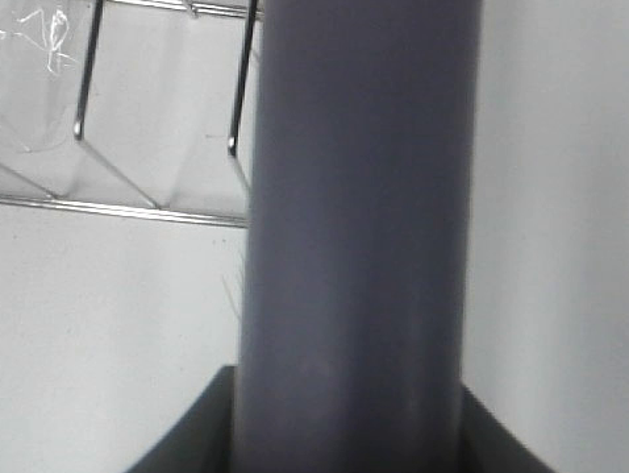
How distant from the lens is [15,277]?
26.1 centimetres

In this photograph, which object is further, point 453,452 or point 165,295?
point 165,295

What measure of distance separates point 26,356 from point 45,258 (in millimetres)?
38

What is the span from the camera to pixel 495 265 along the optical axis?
266 millimetres

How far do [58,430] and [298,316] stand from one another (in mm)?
210

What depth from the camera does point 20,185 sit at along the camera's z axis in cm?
26.3

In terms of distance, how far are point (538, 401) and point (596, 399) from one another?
2.3 cm

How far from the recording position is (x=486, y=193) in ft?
0.877

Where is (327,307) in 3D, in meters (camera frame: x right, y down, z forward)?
(0.002, 0.009, 0.083)

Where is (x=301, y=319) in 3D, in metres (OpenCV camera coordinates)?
(-0.002, 0.010, 0.083)

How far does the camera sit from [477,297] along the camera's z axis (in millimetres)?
265

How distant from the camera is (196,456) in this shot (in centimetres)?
8.4

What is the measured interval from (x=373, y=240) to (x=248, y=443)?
32 millimetres

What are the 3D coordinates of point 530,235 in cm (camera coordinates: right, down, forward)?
(8.8, -0.1, 26.7)

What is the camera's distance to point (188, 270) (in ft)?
0.863

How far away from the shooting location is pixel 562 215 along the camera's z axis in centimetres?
26.7

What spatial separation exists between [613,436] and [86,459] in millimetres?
208

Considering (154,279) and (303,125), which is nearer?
(303,125)

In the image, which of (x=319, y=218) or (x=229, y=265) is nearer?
(x=319, y=218)

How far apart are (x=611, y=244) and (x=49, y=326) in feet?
0.743

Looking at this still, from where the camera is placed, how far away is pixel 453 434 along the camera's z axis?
0.296 feet
